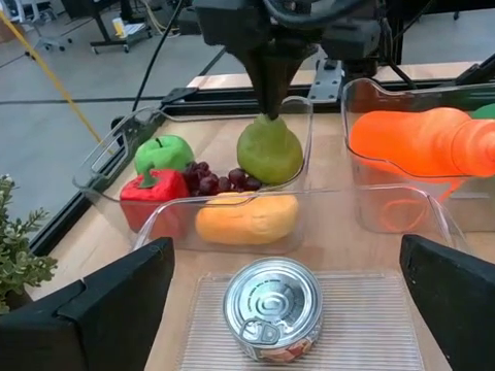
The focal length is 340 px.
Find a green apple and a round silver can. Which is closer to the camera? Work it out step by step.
Green apple: at (165, 150), depth ≈ 41.6 cm
Round silver can: at (272, 297), depth ≈ 29.1 cm
Comparison: 29.1 < 41.6
Answer: round silver can
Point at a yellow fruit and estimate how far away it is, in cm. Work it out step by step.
Pixel: (255, 222)
Opposite edges: (196, 218), (296, 218)
Size in the image = 296 − 196 = 100 px
Actual size ≈ 10.6 cm
Depth = focal length × actual size ÷ size in the image = 340 × 10.6 ÷ 100 = 36.0 cm
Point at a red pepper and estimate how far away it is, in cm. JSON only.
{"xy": [158, 186], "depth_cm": 36.7}
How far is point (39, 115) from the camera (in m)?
3.087
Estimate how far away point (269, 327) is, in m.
0.274
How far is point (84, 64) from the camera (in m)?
4.007
